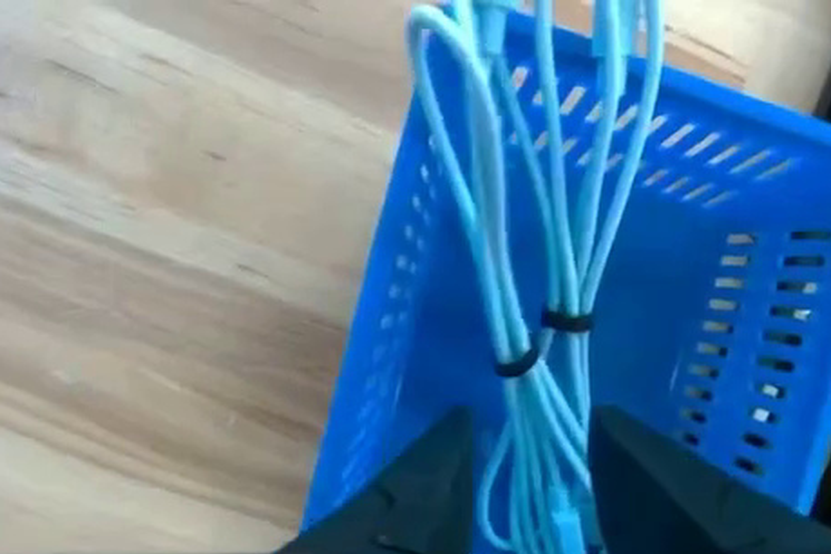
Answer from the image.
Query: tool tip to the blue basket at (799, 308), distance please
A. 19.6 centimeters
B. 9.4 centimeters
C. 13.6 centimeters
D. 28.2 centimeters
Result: B
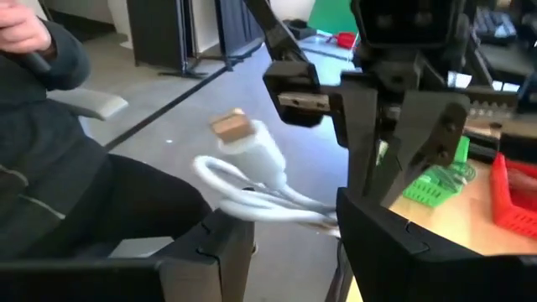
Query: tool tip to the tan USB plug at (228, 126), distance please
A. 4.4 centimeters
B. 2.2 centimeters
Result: A
